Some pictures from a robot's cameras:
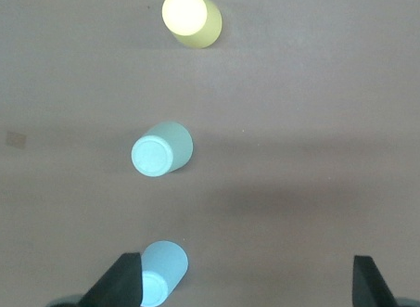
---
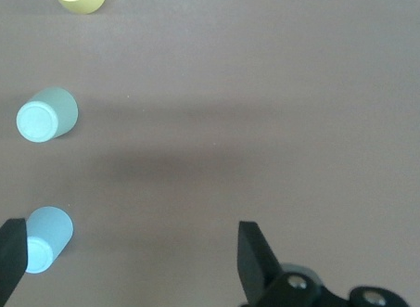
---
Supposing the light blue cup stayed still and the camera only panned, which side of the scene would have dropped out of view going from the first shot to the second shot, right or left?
left

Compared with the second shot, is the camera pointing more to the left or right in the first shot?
left

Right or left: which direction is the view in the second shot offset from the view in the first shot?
right

